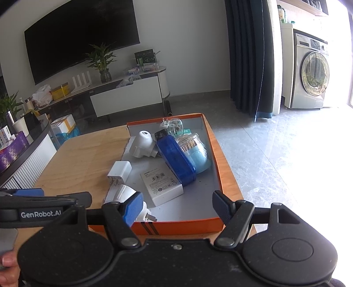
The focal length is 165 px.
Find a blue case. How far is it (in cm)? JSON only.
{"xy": [177, 161], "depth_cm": 28.1}
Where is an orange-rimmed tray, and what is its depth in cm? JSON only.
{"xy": [206, 187], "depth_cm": 30.1}
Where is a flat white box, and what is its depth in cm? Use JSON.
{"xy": [162, 182], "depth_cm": 29.3}
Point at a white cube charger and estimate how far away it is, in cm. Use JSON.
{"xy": [119, 170], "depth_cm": 33.8}
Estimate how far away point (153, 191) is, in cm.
28.2
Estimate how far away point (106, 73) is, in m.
1.287
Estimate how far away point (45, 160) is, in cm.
65.1
